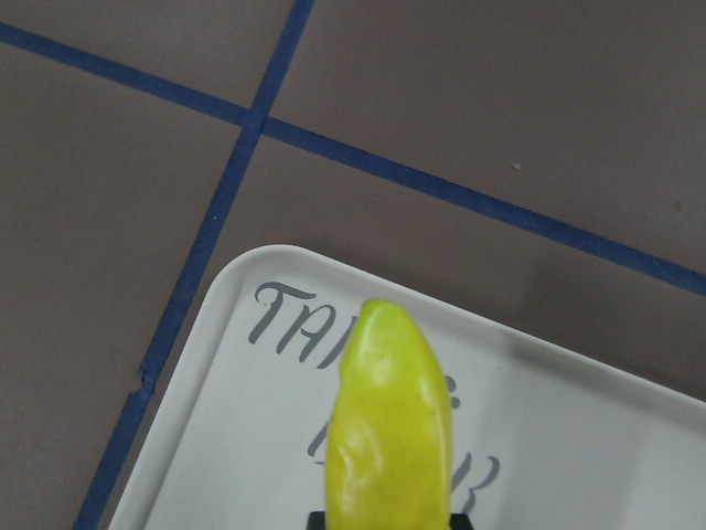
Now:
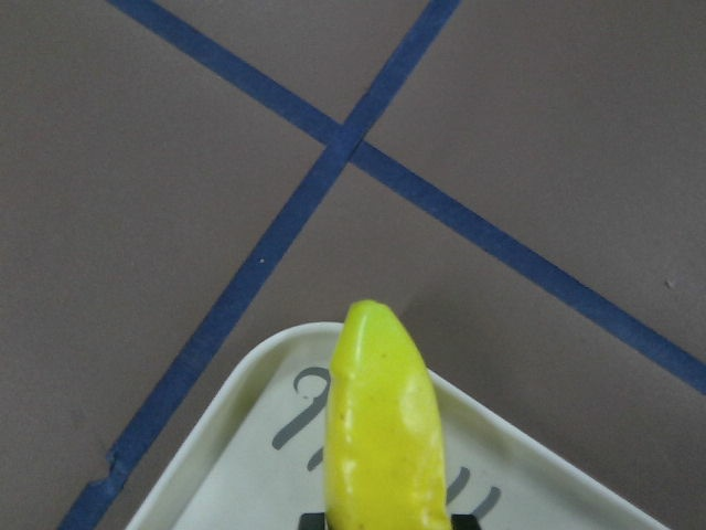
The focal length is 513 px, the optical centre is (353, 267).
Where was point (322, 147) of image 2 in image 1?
[240, 128]
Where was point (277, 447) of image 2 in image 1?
[252, 342]
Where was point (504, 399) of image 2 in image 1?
[407, 275]
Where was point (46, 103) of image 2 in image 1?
[40, 144]
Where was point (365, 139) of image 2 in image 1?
[269, 115]
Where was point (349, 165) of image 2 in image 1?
[261, 136]
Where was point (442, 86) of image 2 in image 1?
[318, 63]
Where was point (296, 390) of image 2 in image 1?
[257, 300]
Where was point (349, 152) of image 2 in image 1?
[259, 128]
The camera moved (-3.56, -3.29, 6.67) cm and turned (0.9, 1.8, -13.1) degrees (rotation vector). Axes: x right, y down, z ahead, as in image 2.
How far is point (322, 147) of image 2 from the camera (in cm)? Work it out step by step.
Same point in image 1: (240, 128)
Lens distortion: small
Corrected for the turn = (240, 128) rotated by (-0.9, -1.8, 13.1) degrees = (257, 112)
Shift in x = 257 − 322 = -65 px
Pixels from centre = 257 − 353 = -96 px
Depth = (focal length × move right − pixels from centre × move ahead) / shift = (513 × (-3.56) − (-96) × 6.67) / (-65) = (-1826.28 − (-640.32)) / (-65) = -1185.96 / (-65) = 18.2 cm
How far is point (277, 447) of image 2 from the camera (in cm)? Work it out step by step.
Same point in image 1: (252, 342)
Lens distortion: small
Corrected for the turn = (252, 342) rotated by (-0.9, -1.8, 13.1) degrees = (220, 324)
Shift in y = 324 − 447 = -123 px
Pixels from centre = 324 − 267 = 57 px
Depth = (focal length × move down − pixels from centre × move ahead) / shift = (513 × (-3.29) − 57 × 6.67) / (-123) = (-1687.77 − 380.19) / (-123) = -2067.96 / (-123) = 16.8 cm
